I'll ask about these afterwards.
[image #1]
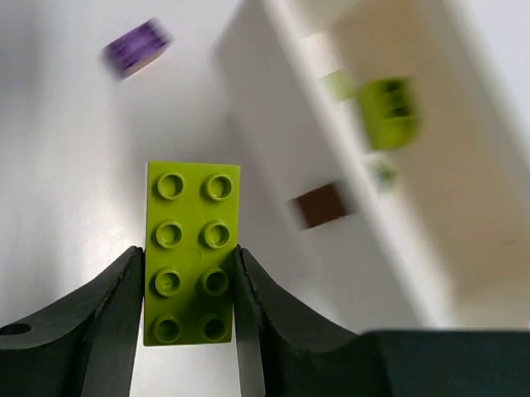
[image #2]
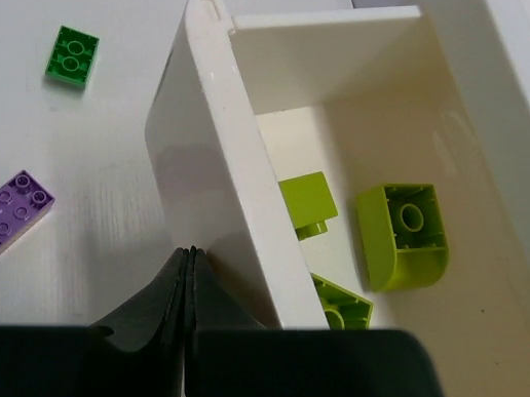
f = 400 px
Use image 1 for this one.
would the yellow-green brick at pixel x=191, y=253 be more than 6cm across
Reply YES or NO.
NO
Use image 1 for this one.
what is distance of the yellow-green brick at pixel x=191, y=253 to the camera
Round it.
13cm
